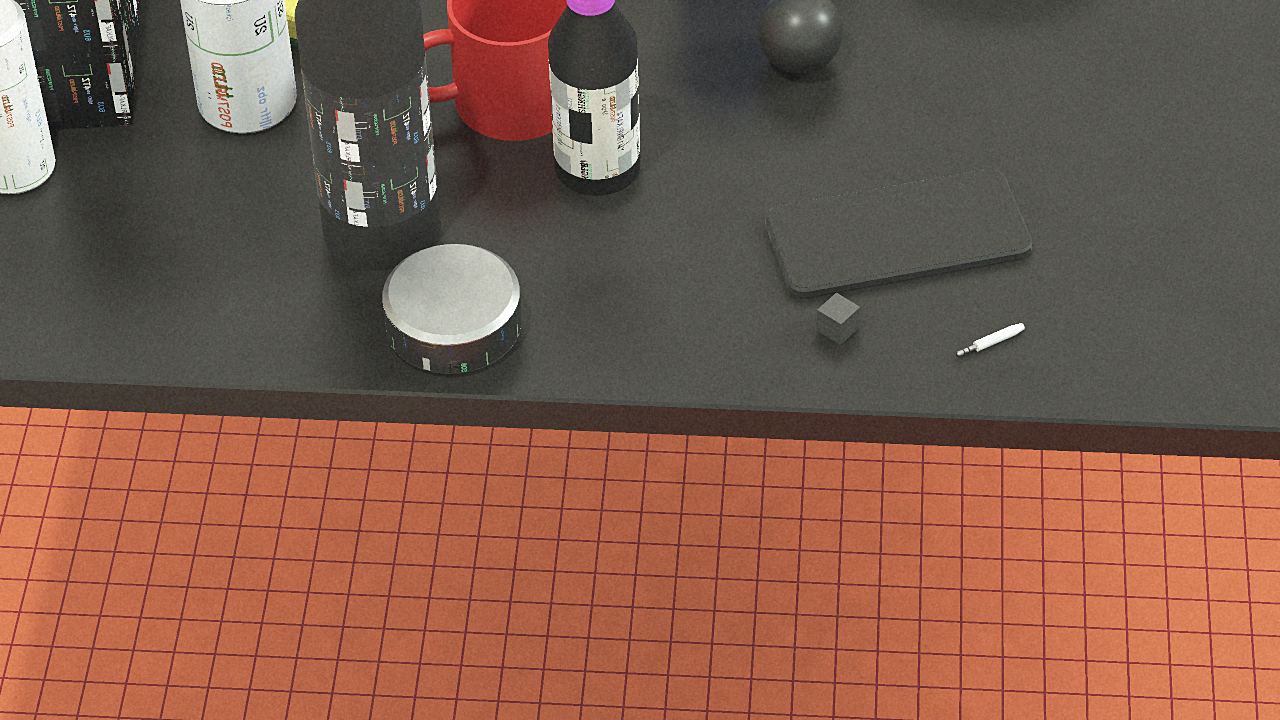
Query: Measure how far the ball located at x=800, y=34 and the can located at x=452, y=308 are from each other. No need to be exact.
Result: 0.3 meters
Query: how far away is the can located at x=452, y=308 from the camera in this shot
No need to be exact.
Result: 2.0 meters
Query: What's the as-the-crow-flies distance from the mug located at x=499, y=65 to the plug located at x=992, y=339? No need to be exact.
Result: 0.4 meters
Query: Test: the can located at x=452, y=308 width greater than 0.2 meters? Yes or no?
Result: No
